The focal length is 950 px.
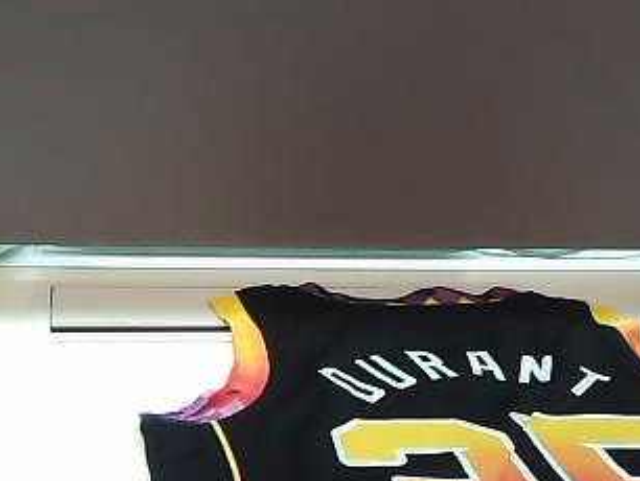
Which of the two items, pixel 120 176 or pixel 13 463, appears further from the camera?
pixel 120 176

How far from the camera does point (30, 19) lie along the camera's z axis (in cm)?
67.1

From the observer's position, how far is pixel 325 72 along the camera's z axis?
73.3cm

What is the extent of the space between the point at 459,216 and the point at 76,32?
1.114ft

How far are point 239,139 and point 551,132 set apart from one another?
0.821ft

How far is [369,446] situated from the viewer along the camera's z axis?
0.52 meters

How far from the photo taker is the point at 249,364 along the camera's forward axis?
0.60m

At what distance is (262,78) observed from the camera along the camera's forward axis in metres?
0.72

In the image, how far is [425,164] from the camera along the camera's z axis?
2.561 feet

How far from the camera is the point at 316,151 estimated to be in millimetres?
757

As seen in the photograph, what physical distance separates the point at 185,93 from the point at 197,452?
31.7 cm

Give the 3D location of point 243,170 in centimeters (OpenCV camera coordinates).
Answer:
(-6.0, -5.5, 75.0)

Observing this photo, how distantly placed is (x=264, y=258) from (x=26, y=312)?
0.22 meters

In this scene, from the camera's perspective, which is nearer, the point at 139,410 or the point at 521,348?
the point at 139,410

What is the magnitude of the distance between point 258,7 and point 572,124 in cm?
27.1

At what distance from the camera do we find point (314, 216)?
779mm

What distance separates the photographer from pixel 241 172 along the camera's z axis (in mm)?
750

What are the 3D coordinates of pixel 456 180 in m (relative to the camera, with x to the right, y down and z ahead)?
(0.109, -0.047, 0.793)

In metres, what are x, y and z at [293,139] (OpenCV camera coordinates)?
(-0.021, -0.078, 0.748)

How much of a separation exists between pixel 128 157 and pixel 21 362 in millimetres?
209
